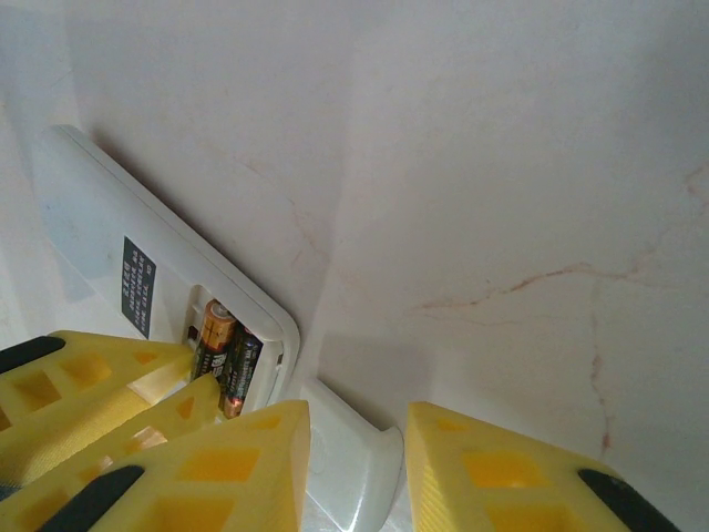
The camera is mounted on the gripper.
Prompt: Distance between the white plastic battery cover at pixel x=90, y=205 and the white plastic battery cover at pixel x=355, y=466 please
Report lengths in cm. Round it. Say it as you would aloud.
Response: Thirteen centimetres.

